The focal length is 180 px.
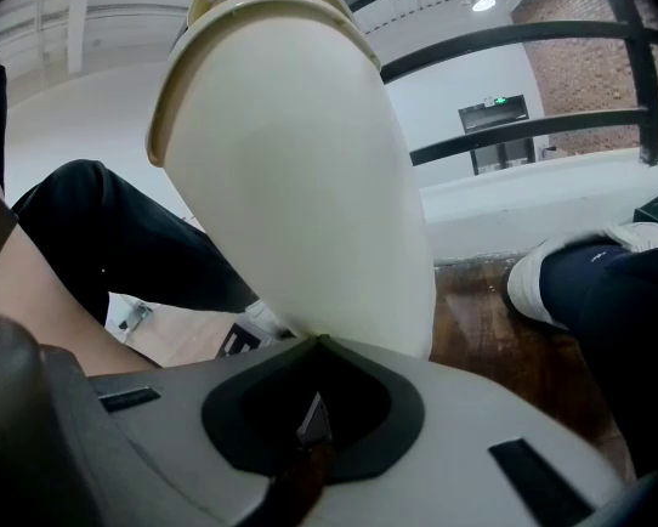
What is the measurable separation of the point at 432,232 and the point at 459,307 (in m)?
0.17

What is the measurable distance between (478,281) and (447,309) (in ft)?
0.29

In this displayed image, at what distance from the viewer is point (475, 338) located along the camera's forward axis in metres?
0.23

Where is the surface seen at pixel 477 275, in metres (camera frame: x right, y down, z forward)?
(0.297, 0.029, 0.314)

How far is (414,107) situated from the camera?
12.027 ft

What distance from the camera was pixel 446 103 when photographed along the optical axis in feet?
11.81

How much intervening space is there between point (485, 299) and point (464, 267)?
0.302 ft

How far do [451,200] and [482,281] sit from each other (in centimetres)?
20.3

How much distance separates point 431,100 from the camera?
11.696 ft

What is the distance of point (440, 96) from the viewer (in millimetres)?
3495

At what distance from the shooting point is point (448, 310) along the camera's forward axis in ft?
0.97

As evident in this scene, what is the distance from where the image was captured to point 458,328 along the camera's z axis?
10.32 inches

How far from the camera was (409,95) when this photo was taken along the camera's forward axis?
3.52 meters

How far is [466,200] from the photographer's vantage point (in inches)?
13.61

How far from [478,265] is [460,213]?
0.12 metres

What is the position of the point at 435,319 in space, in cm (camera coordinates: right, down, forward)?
(18.6, 10.1, 29.6)

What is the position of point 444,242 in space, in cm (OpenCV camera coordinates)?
(25.0, -4.1, 35.9)
